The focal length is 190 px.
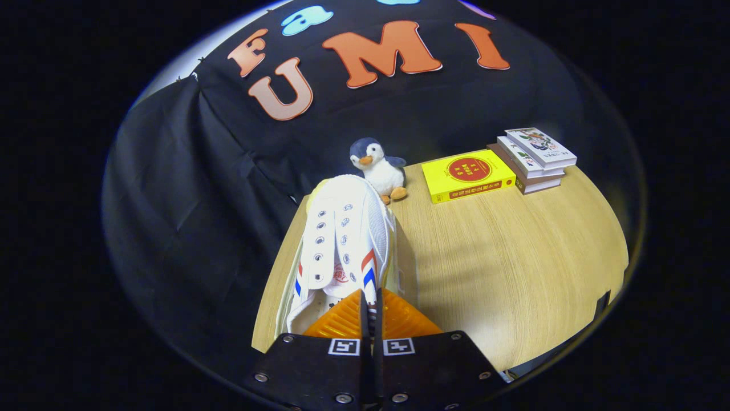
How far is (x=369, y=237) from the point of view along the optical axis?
151 mm

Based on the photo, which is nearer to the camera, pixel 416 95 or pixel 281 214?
pixel 416 95

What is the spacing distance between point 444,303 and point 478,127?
72.6cm

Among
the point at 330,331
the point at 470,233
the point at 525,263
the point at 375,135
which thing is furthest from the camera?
the point at 375,135

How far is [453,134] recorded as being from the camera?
0.65 meters

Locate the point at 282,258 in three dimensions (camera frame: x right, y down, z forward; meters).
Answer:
(-0.288, 0.168, 0.544)

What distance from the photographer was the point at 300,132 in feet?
2.43

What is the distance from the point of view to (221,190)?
0.75 m

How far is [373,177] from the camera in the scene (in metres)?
0.54

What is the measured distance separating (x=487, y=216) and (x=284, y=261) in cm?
60.2

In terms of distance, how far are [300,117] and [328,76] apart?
248mm

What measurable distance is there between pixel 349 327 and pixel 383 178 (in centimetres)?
48.8

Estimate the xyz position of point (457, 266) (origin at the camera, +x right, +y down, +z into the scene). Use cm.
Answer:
(18.2, 12.8, 35.0)

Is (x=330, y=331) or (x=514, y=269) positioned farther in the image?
(x=514, y=269)

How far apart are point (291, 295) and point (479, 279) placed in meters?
0.35

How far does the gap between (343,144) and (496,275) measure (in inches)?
30.81

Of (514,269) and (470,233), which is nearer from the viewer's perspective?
(514,269)

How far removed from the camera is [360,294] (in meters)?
0.12

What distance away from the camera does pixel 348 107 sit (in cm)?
62.3

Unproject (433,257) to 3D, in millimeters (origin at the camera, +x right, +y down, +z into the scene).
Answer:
(137, 112, 390)

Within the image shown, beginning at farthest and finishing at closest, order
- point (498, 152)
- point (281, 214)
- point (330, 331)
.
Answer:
point (281, 214) → point (498, 152) → point (330, 331)

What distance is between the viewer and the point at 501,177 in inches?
16.74

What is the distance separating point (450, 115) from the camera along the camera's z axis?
1.908ft
